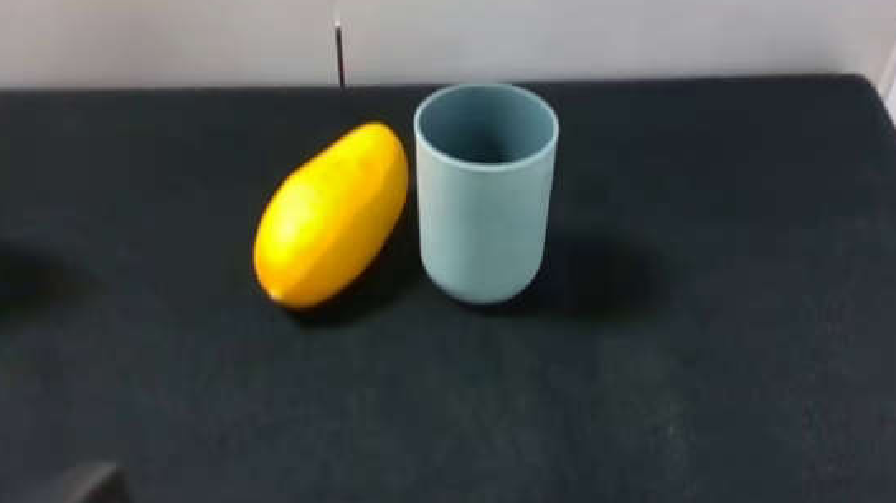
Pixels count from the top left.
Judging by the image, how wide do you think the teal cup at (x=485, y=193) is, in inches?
2.6 inches.
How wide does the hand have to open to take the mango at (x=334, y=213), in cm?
6.2 centimeters.
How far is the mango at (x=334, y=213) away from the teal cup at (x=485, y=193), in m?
0.088 meters.
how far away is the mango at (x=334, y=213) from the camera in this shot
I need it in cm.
51.7 centimeters.
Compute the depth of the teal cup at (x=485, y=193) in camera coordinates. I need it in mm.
478 millimeters.
